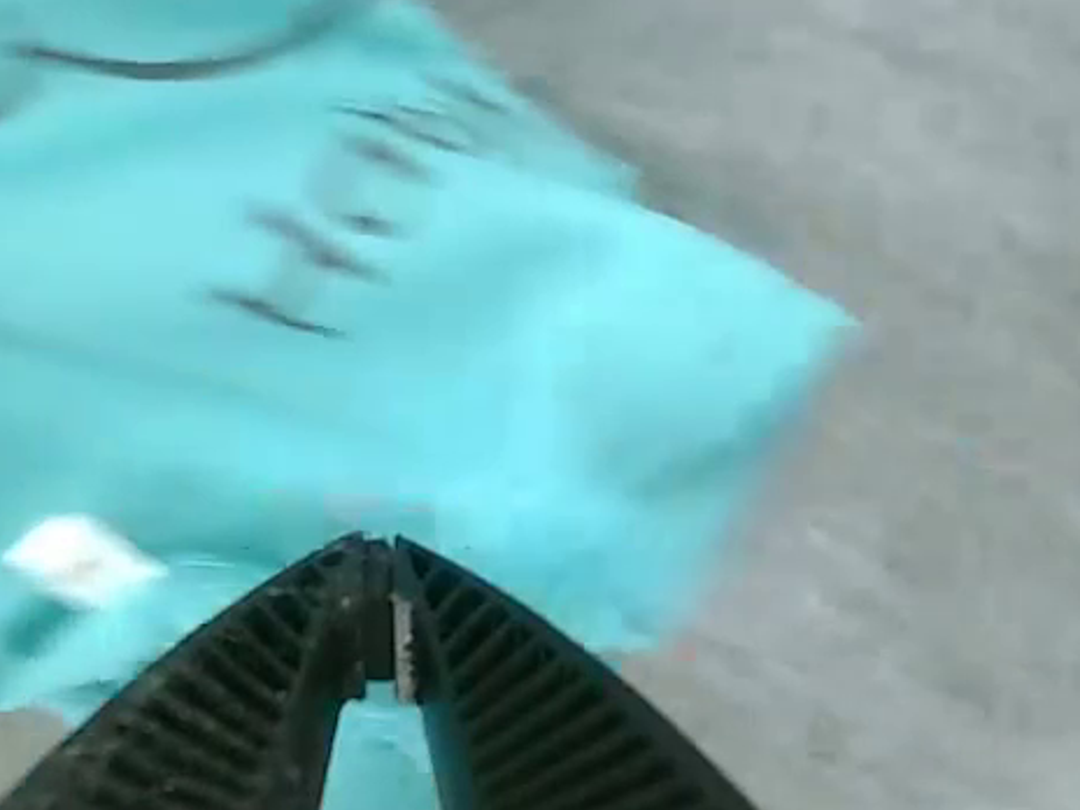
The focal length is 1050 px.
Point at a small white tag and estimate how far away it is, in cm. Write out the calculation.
Location: (77, 559)
Edges: (30, 529), (125, 593)
Apparent span = √((125 − 30)² + (593 − 529)²) = 115 px
Physical span ≈ 2.1 cm
Distance from the camera = focal length × physical span ÷ apparent span = 1050 × 2.1 ÷ 115 = 19.2 cm
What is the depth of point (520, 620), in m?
0.114
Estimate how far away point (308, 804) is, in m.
0.102
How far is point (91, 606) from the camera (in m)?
0.200
